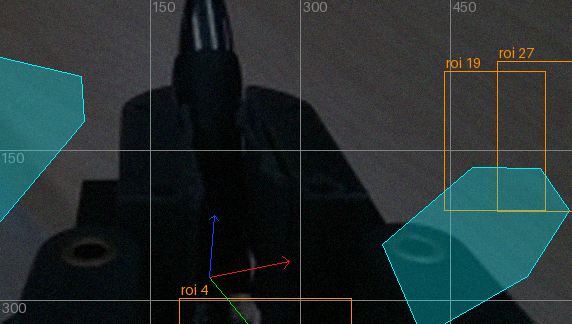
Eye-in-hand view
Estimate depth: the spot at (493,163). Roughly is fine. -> 314mm
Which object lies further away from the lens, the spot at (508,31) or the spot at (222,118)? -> the spot at (508,31)
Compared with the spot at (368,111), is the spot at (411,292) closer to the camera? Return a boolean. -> true
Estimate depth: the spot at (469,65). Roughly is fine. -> 344mm
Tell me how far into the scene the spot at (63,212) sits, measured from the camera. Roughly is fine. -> 272mm
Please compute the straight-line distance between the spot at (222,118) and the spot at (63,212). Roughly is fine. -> 191mm
